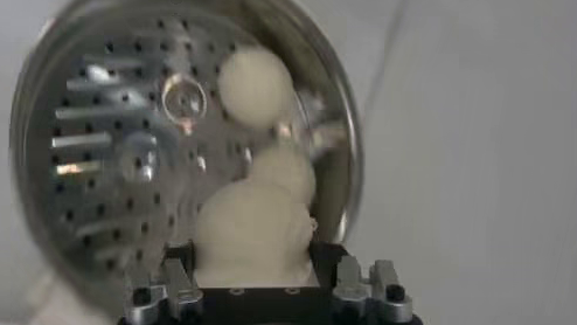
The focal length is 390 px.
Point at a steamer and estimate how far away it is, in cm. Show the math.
Location: (112, 99)
Edge pixels: (15, 178), (341, 68)
Span in pixels = √((341 - 15)² + (178 - 68)²) = 344 px
True span ≈ 29.2 cm
Distance from the camera = focal length · true span / span in pixels = 390 · 29.2 / 344 = 33.1 cm
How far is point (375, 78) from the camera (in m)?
0.695
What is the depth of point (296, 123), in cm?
40.5
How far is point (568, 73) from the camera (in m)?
0.451
